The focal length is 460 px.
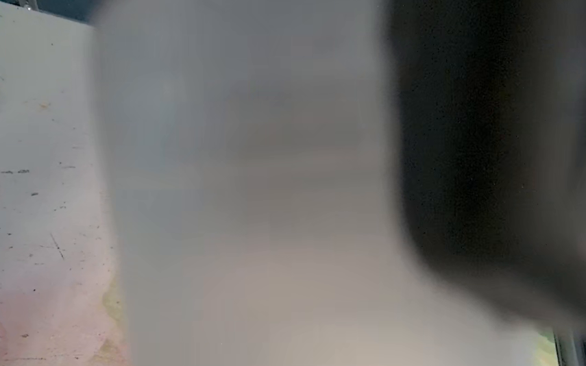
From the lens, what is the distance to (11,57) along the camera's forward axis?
57.9 cm

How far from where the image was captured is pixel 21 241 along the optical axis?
374mm

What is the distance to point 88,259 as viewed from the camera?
0.367 metres

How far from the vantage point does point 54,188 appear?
16.70 inches

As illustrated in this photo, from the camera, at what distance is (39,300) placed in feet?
1.092

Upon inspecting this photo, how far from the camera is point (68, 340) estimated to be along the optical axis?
0.309m

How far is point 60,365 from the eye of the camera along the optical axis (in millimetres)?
295

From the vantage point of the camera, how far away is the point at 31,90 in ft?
1.762
